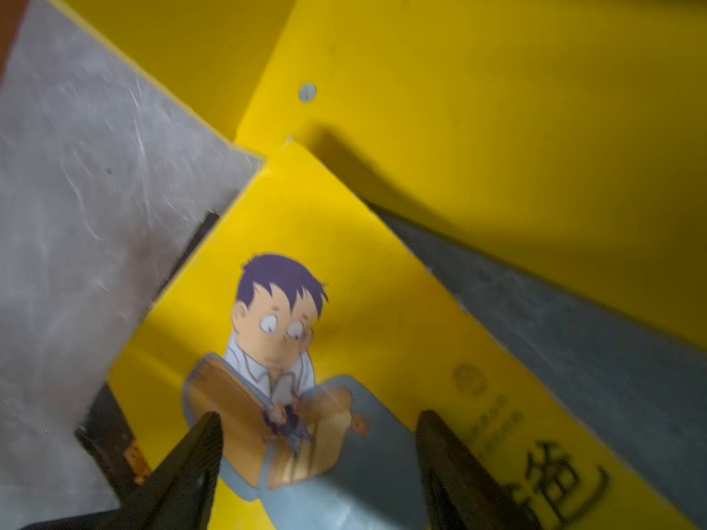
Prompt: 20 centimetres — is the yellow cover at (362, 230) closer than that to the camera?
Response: yep

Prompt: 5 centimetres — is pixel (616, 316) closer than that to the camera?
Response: nope

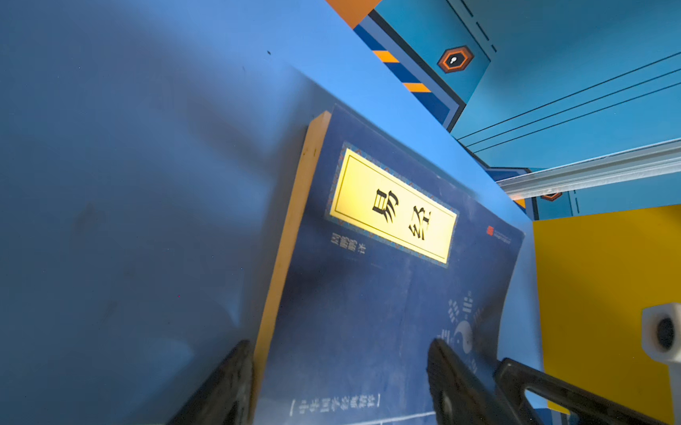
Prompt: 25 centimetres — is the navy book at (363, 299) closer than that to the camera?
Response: yep

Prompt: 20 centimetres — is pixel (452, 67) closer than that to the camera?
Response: nope

